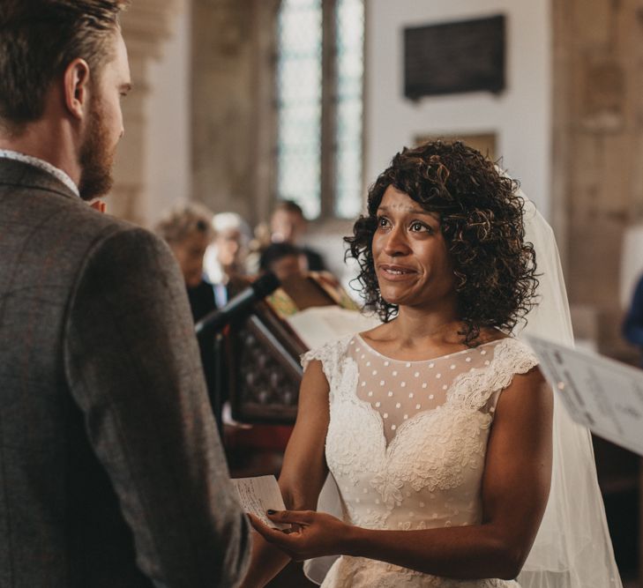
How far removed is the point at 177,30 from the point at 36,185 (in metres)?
5.92

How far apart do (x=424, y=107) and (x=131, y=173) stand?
455cm

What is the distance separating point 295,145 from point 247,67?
1.07m

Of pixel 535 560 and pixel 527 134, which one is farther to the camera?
pixel 527 134

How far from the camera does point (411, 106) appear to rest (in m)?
9.86

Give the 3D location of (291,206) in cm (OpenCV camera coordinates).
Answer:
(-22, -63, 700)

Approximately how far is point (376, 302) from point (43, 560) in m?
1.12

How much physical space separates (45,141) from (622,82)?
811 cm

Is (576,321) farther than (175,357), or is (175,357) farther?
(576,321)

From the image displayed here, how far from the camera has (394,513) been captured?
1.86 meters

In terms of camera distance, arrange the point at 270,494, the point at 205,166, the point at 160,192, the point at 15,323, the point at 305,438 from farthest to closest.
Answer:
1. the point at 205,166
2. the point at 160,192
3. the point at 305,438
4. the point at 270,494
5. the point at 15,323

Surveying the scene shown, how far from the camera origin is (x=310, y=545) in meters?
1.58

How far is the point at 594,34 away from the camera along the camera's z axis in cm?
862

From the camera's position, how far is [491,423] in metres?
1.82

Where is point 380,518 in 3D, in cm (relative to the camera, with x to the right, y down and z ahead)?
(11, 43, 186)

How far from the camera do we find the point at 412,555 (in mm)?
1687

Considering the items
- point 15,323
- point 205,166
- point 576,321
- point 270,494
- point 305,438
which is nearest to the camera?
point 15,323

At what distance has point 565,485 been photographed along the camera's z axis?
2111mm

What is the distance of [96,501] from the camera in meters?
1.18

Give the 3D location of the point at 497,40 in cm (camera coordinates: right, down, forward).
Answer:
(167, -241, 922)

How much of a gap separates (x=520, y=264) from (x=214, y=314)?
2.96ft

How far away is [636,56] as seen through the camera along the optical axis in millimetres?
8516

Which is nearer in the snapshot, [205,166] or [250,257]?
[250,257]
